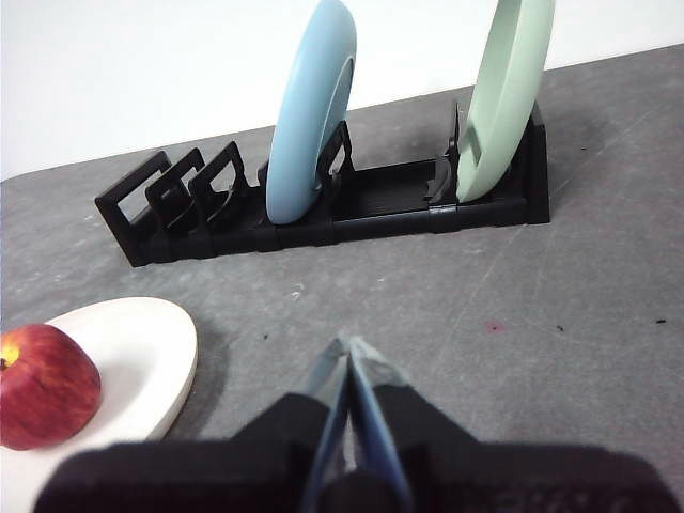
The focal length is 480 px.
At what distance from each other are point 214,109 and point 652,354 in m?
0.751

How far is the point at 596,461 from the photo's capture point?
56 mm

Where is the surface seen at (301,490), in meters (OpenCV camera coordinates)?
(-0.007, 0.033, 0.068)

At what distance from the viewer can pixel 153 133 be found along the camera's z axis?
86.7 centimetres

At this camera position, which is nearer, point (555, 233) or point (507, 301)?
point (507, 301)

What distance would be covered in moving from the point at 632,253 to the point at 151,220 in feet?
1.412

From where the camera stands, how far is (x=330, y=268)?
40.0 cm

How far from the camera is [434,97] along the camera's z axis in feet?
2.349

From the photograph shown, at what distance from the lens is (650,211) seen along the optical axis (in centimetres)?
35.6

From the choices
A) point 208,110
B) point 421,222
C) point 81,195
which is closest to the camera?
point 421,222

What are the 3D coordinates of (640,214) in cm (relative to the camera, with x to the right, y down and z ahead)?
(21.3, -3.0, 35.6)

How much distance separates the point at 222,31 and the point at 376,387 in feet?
2.538

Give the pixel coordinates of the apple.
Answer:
(43, 386)

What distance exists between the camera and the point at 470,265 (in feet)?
1.170

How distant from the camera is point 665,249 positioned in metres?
0.318

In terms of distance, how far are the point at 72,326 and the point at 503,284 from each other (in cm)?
33.4

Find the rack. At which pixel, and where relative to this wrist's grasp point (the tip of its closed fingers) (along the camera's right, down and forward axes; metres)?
(353,208), offset (0.003, -0.071, 0.338)

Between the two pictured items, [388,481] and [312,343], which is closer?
[388,481]

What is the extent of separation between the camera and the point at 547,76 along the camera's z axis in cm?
66.4
